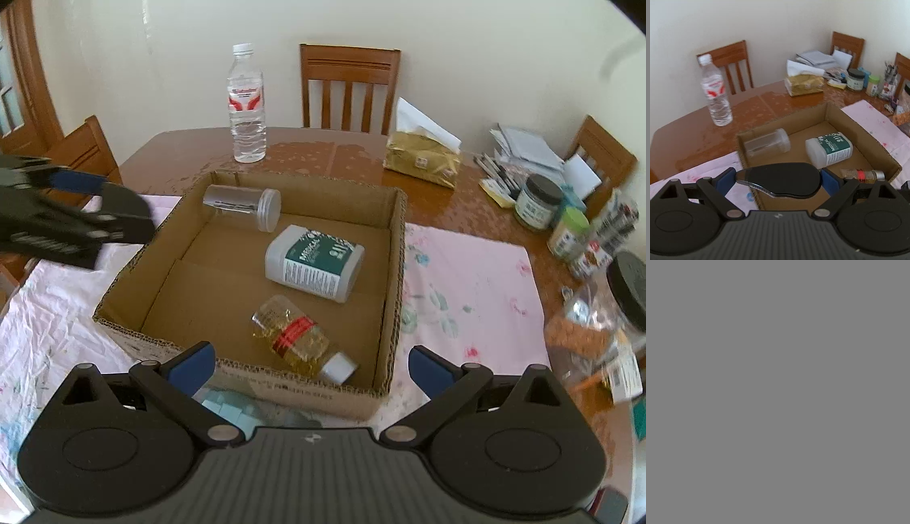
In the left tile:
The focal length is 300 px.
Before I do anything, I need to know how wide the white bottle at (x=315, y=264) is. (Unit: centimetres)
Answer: The white bottle at (x=315, y=264) is roughly 9 cm across.
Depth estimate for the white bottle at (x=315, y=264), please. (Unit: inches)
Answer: Measured from the camera, the white bottle at (x=315, y=264) is 10 in away.
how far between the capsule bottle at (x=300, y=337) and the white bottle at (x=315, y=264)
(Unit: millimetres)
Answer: The segment joining the capsule bottle at (x=300, y=337) and the white bottle at (x=315, y=264) has a length of 71 mm.
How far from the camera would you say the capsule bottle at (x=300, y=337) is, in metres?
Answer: In camera coordinates, the capsule bottle at (x=300, y=337) has a depth of 0.22 m.
